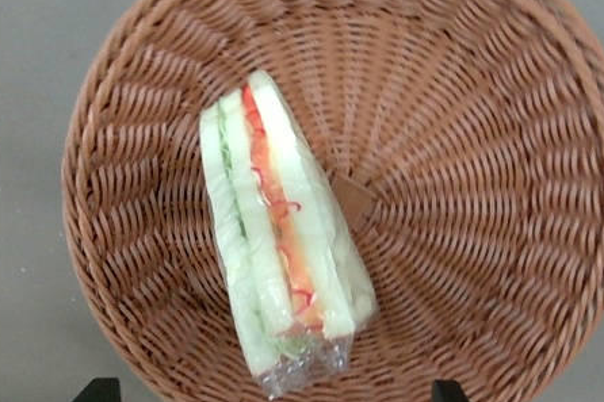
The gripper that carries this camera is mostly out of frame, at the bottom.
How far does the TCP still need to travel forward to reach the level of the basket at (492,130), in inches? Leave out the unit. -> 5.8
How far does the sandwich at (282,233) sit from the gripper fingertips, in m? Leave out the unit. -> 0.076
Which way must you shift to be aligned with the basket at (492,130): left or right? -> right
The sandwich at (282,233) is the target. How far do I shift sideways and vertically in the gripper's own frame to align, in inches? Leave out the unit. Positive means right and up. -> (-0.1, 1.4)
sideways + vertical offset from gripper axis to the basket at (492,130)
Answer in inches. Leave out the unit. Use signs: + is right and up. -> (4.4, 3.1)
